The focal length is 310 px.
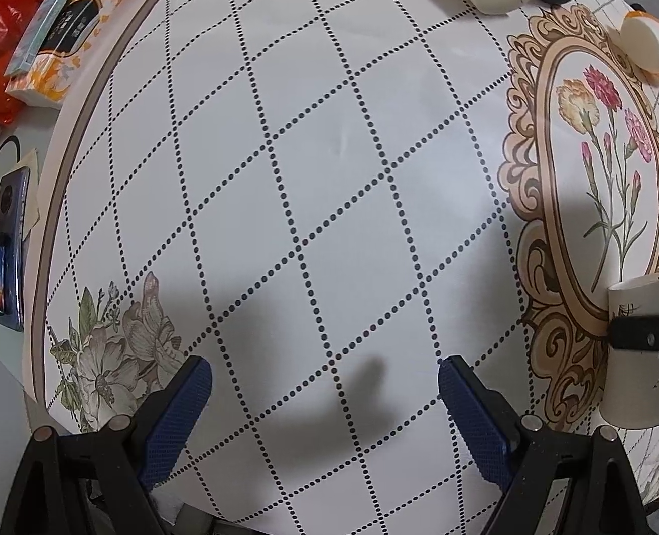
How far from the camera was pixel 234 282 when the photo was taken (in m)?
0.162

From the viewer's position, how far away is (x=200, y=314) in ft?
0.535

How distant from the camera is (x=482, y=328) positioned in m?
0.154

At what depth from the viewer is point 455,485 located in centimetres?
15.4

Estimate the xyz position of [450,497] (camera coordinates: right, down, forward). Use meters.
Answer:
(0.084, 0.156, 0.154)

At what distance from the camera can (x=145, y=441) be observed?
0.061 meters

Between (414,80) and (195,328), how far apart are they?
195 mm

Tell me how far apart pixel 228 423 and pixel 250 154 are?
159mm

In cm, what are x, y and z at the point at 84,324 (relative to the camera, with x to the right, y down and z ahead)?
(-17.9, 4.1, 16.9)

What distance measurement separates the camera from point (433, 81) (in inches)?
6.07

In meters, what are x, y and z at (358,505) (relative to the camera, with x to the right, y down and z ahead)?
(0.020, 0.156, 0.157)

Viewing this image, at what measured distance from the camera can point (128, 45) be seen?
0.167m

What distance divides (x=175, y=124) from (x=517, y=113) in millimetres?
218

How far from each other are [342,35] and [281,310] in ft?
0.576

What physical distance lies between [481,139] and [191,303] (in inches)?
7.60

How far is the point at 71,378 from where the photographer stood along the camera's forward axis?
0.560 ft

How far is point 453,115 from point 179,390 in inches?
7.48

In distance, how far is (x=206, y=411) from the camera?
16.3 cm
